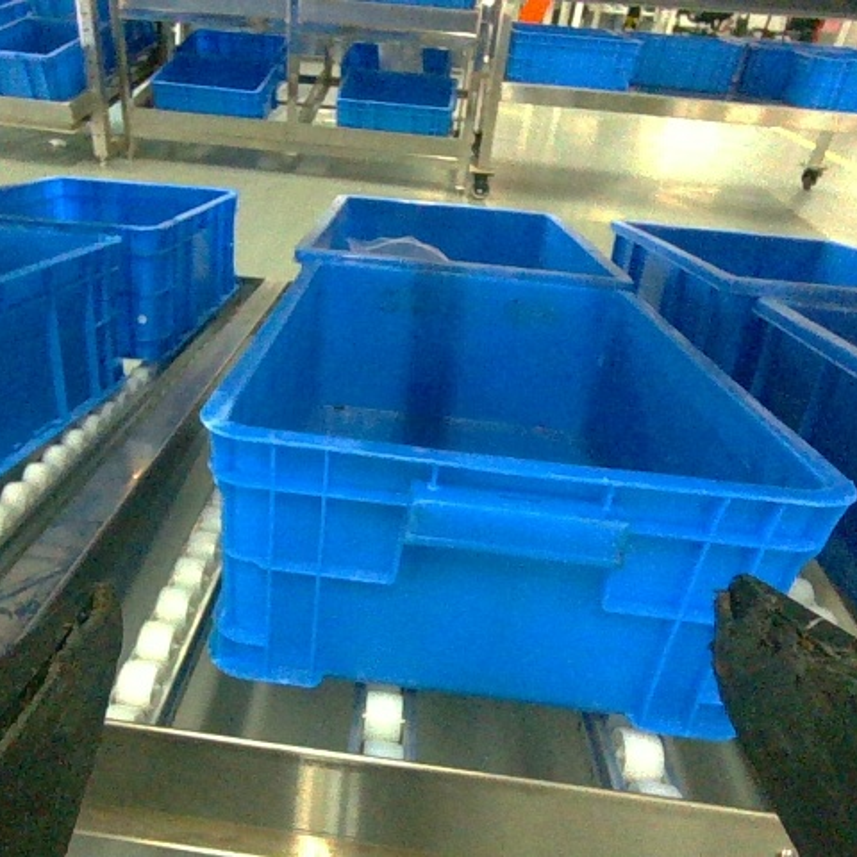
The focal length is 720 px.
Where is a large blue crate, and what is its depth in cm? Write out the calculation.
Location: (513, 513)
Edges: (213, 455), (827, 536)
Span in the image = √((827 − 213)² + (536 − 455)²) = 619 px
Physical span ≈ 29.8 cm
Depth = focal length × physical span ÷ span in the image = 720 × 29.8 ÷ 619 = 34.7 cm
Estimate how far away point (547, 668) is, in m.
0.398
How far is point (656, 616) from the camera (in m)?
0.367
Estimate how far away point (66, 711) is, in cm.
8.5
